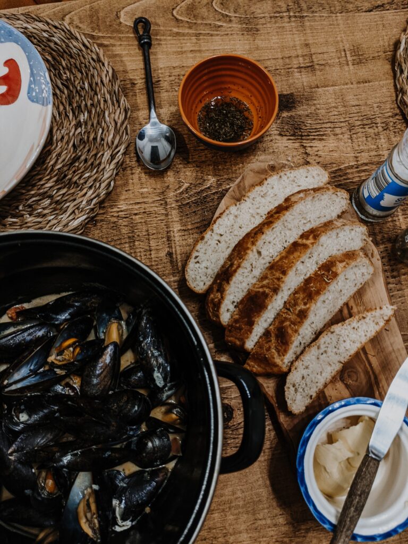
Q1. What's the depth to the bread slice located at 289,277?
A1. 52.8 centimetres

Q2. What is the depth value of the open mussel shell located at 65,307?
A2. 51.3 centimetres

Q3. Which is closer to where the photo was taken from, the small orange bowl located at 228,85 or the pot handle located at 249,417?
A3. the pot handle

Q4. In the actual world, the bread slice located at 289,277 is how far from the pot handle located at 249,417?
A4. 14.8 centimetres

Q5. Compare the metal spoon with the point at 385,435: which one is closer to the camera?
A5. the point at 385,435

